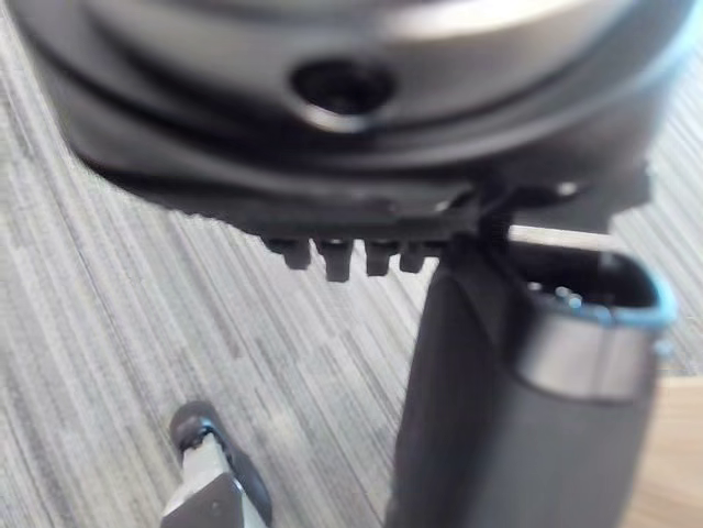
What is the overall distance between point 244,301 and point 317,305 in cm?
11.0

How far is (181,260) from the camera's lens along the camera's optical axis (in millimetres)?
482

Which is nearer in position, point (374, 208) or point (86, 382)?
point (374, 208)

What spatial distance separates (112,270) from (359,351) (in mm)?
372

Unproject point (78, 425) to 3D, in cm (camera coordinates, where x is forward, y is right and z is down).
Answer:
(40.7, -35.8, 17.3)

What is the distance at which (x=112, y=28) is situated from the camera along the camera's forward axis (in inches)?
1.49

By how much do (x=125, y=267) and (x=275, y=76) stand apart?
53.1cm

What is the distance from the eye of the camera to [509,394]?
0.042 m

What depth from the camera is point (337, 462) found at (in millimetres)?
471

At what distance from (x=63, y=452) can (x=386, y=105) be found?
56.0 cm

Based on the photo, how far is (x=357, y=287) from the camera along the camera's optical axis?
0.547m

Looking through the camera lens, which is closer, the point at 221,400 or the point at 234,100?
the point at 234,100

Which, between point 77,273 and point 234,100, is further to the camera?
point 77,273

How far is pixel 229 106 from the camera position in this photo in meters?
0.042

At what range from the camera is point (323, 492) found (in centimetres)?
45.6

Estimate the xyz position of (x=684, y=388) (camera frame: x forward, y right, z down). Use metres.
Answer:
(0.231, 0.229, 0.073)

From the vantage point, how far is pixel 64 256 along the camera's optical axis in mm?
444

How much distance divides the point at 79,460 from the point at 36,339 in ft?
0.534

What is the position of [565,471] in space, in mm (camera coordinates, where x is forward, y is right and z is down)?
(44, 27, 25)

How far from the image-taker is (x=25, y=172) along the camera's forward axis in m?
0.452

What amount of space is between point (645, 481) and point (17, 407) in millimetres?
677
